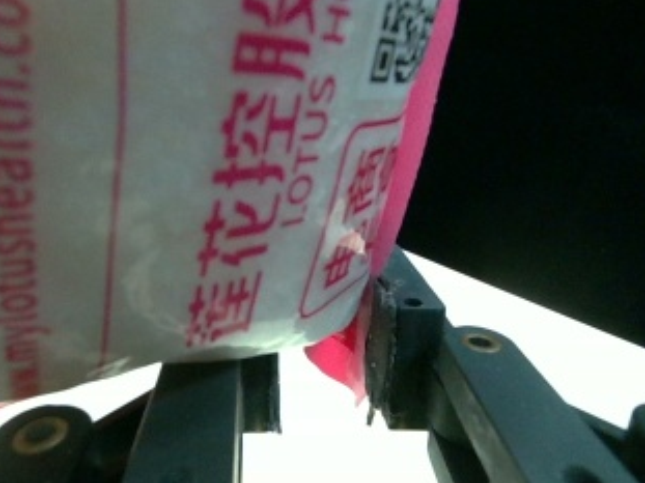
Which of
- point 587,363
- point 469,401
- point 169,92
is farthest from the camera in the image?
point 587,363

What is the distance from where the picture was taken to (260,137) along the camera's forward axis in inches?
2.07

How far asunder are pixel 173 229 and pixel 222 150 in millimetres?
11

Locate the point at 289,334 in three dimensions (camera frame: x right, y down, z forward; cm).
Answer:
(-0.6, 1.5, 7.2)

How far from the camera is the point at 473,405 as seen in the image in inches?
2.51

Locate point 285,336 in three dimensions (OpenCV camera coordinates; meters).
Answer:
(-0.006, 0.015, 0.072)

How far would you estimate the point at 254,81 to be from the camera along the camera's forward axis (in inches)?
1.91

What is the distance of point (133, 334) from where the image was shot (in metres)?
0.057

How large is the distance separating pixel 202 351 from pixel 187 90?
0.037m

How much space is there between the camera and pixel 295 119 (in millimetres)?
54

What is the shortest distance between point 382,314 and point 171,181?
46 mm

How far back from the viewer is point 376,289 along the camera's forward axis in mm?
83

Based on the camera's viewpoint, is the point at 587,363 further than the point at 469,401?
Yes

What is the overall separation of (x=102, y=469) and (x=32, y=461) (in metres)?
0.010

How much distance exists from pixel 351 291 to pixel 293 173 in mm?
28

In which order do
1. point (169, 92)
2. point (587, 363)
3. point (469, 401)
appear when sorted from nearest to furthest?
1. point (169, 92)
2. point (469, 401)
3. point (587, 363)

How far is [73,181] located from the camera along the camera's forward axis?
0.145 ft

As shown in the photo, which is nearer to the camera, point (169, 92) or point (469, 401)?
point (169, 92)

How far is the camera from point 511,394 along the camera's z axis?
0.064 meters

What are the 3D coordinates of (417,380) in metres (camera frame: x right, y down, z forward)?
(0.016, 0.024, 0.080)

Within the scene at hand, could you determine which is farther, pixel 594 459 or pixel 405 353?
pixel 405 353

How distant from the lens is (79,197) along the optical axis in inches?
1.79
